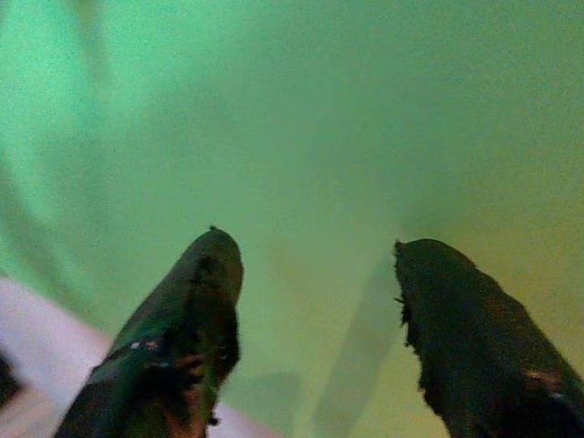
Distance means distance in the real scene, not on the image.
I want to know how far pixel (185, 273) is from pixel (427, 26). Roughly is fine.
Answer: 74 mm.
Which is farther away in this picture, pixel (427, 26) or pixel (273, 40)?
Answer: Pixel (273, 40).
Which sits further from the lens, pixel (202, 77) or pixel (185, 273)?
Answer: Pixel (202, 77).
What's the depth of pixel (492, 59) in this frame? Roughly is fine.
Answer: 78 mm.
